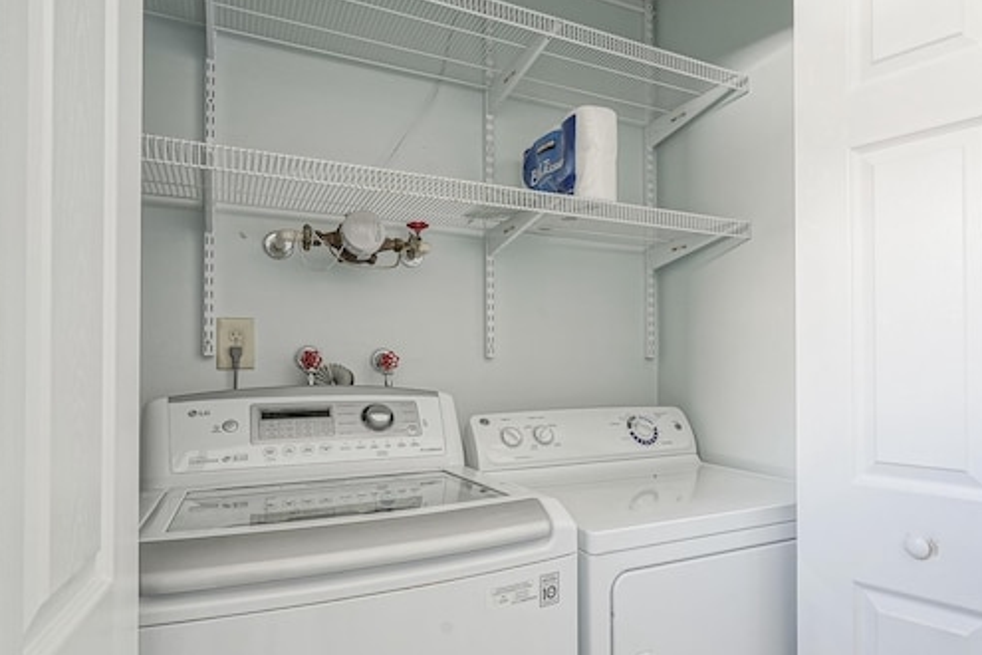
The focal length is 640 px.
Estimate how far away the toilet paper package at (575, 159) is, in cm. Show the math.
Opposite edges: (523, 154), (618, 153)
Physical size ≈ 26.4 cm
Size in pixels = √((618 - 523)² + (154 - 153)²) = 95 px
Depth = focal length × physical size / size in pixels = 640 × 26.4 / 95 = 177.9 cm
